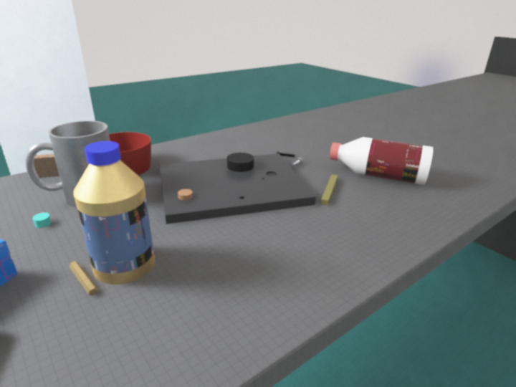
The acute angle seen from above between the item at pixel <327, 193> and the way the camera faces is 19°.
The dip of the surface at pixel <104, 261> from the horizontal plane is 90°.
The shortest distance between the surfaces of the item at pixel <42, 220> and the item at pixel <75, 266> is 0.11 meters.
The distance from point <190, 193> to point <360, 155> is 0.28 meters.
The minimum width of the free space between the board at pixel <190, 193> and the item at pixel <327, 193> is 0.01 meters.
